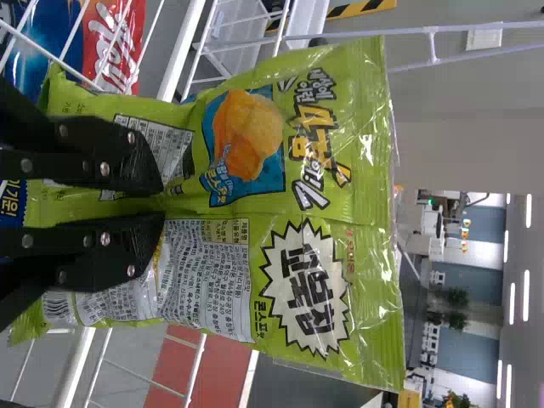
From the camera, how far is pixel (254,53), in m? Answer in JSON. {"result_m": 1.895}
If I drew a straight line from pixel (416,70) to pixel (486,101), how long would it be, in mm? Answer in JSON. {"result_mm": 296}
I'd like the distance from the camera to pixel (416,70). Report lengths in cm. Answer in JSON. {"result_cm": 136.1}
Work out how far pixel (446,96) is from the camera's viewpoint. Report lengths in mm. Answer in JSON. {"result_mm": 1296}
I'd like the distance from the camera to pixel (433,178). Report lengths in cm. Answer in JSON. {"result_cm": 173.2}
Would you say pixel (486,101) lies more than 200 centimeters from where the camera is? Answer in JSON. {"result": false}
